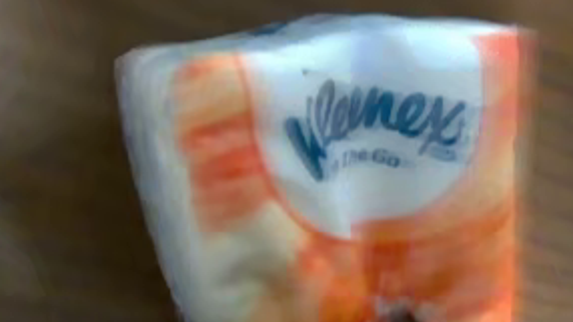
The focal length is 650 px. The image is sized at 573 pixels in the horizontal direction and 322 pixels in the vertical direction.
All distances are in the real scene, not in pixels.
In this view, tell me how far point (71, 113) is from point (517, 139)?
0.08 m

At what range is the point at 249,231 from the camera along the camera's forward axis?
7.9 centimetres

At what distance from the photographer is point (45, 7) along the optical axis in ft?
0.28

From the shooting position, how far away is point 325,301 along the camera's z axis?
0.08 meters

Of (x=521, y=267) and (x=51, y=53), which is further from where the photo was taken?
(x=521, y=267)

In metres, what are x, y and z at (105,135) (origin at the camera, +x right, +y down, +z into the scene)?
(-0.026, -0.004, 0.093)

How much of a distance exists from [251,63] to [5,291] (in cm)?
4.9

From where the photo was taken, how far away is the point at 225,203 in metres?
0.08

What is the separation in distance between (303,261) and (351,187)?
0.01 m

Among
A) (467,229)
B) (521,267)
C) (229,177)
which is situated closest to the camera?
(229,177)

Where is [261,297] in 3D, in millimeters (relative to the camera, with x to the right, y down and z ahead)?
(-3, 16, 79)

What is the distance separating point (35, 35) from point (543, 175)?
9.5 cm

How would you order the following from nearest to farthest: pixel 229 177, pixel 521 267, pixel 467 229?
pixel 229 177
pixel 467 229
pixel 521 267

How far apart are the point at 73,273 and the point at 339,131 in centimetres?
4.4

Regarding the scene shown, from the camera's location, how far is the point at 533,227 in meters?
0.13

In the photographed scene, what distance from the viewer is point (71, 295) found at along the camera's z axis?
0.10 m

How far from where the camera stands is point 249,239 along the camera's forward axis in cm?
7.9

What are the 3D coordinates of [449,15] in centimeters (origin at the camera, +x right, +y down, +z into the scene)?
(2.8, -2.5, 11.2)

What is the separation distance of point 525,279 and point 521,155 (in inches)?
1.00

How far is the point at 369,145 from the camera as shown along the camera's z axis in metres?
0.09

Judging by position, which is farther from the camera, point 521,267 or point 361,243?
point 521,267

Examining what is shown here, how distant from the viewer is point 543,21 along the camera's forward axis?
121mm
